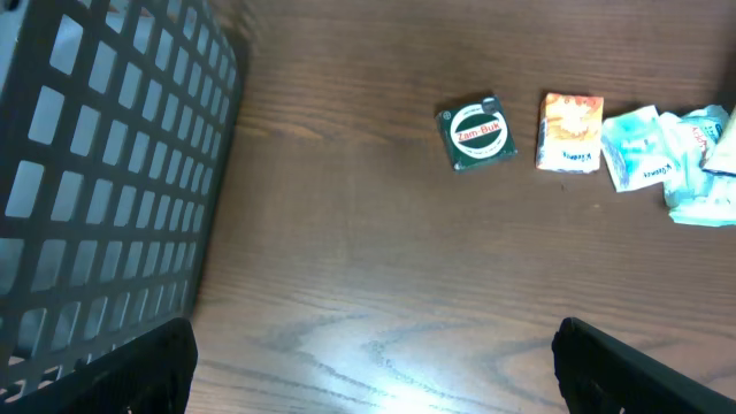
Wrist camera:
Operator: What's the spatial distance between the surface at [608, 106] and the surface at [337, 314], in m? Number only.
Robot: 0.359
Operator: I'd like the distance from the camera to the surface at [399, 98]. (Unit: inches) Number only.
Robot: 16.0
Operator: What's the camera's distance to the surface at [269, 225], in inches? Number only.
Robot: 15.7
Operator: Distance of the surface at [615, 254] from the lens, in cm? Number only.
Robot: 37.3
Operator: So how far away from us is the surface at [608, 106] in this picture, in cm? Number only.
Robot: 39.2
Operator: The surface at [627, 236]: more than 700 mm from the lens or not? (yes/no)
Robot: no
